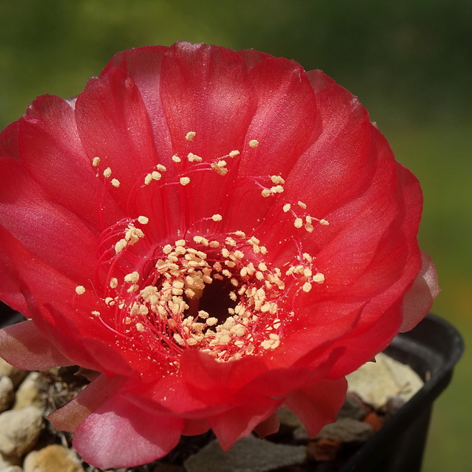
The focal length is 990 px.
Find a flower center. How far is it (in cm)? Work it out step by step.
Location: (200, 272)
Edges: (78, 289), (316, 270)
Apparent size = √((316 − 78)² + (289 − 270)²) = 239 px
True size ≈ 3.9 cm
Distance = focal length × true size ÷ apparent size = 990 × 3.9 ÷ 239 = 16.2 cm
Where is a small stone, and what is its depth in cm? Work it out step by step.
Location: (383, 381)
Edges: (348, 383), (420, 379)
Apparent size = √((420 − 348)² + (383 − 379)²) = 72 px
True size ≈ 1.4 cm
Distance = focal length × true size ÷ apparent size = 990 × 1.4 ÷ 72 = 19.2 cm
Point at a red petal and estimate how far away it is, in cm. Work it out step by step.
Location: (117, 130)
Edges: (103, 75), (134, 209)
Apparent size = √((134 − 103)² + (209 − 75)²) = 138 px
True size ≈ 2.2 cm
Distance = focal length × true size ÷ apparent size = 990 × 2.2 ÷ 138 = 15.8 cm
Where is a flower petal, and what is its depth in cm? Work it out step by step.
Location: (125, 435)
Edges: (74, 438), (182, 429)
Apparent size = √((182 − 74)² + (438 − 429)²) = 108 px
True size ≈ 1.5 cm
Distance = focal length × true size ÷ apparent size = 990 × 1.5 ÷ 108 = 13.8 cm
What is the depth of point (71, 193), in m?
0.157
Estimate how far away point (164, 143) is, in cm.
16.3
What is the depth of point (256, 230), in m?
0.170
